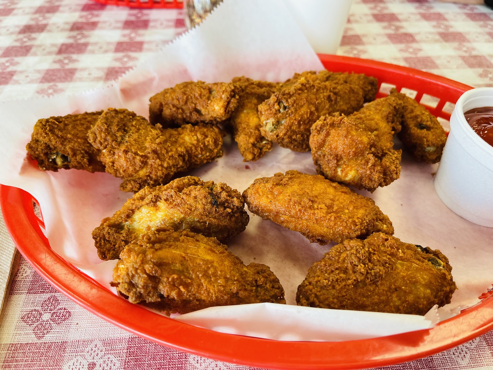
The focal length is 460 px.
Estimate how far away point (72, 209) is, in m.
0.287
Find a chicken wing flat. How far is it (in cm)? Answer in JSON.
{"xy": [189, 274], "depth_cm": 22.1}
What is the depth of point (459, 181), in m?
0.284
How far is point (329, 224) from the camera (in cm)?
24.9
